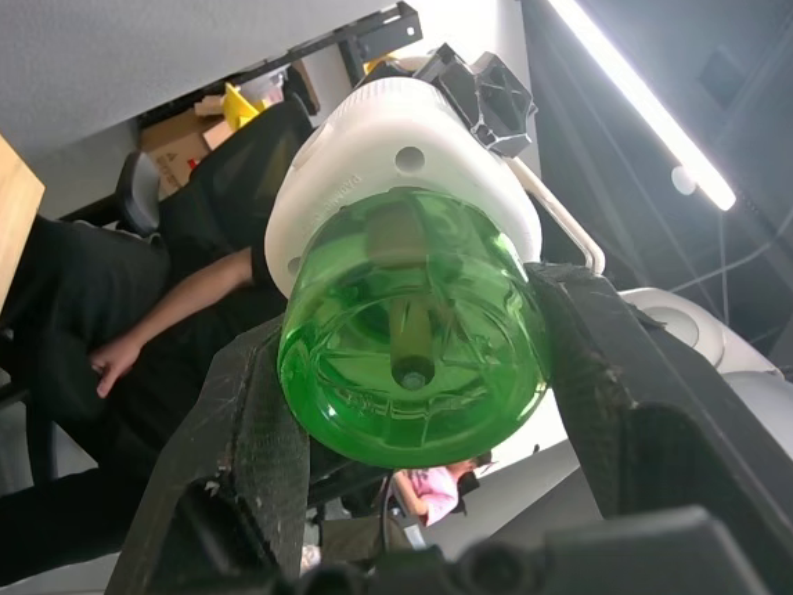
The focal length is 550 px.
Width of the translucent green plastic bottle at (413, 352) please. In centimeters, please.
4.0
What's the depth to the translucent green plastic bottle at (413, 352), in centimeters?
8.3
